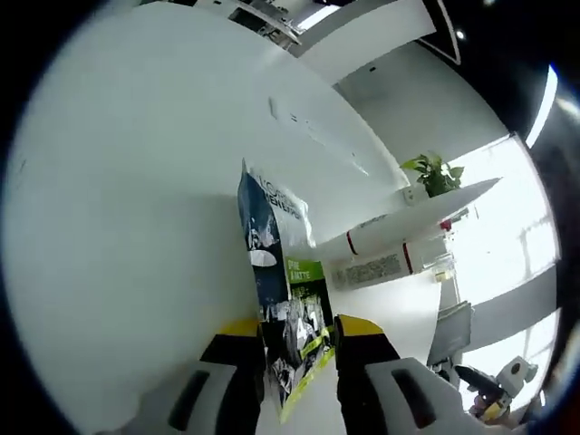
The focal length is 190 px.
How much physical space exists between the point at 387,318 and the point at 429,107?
109.98 inches

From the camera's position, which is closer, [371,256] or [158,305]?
[158,305]

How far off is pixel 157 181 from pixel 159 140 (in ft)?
0.130

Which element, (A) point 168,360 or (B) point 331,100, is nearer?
(A) point 168,360

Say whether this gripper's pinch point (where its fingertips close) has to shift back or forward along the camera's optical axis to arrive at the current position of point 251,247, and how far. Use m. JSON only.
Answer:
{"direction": "back", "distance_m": 0.035}

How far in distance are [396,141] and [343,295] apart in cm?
258.3

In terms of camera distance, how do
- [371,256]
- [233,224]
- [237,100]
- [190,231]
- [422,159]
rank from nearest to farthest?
1. [190,231]
2. [233,224]
3. [371,256]
4. [237,100]
5. [422,159]

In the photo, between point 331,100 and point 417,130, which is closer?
point 331,100

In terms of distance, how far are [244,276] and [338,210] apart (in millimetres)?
171

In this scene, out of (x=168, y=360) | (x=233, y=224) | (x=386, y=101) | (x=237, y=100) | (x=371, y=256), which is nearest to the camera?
(x=168, y=360)

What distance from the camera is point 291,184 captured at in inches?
7.97

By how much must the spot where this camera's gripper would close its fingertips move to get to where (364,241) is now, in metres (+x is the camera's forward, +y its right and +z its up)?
(0.039, 0.061, 0.040)

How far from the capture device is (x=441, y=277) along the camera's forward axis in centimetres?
79.6

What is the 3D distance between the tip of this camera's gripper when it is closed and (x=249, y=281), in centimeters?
3.5

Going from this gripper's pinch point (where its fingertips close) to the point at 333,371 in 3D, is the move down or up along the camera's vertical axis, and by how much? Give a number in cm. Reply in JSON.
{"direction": "down", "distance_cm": 8.7}

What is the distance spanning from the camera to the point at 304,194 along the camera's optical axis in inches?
8.41

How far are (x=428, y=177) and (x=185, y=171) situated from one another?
0.980 metres

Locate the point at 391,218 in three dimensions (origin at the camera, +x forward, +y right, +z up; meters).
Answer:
(0.147, 0.078, 0.009)

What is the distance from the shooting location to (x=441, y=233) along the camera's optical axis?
126 mm

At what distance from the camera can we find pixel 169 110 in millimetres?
117

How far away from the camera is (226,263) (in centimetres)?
12.1

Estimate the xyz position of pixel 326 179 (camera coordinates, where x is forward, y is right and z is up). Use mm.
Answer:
(268, 40, 72)

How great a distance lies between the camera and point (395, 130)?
2082 millimetres

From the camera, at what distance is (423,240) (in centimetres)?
13.1

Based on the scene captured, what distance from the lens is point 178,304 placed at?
8.8 cm

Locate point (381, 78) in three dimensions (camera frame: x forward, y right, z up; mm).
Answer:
(2073, 1300, 2359)

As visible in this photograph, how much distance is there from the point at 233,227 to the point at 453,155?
2582 mm
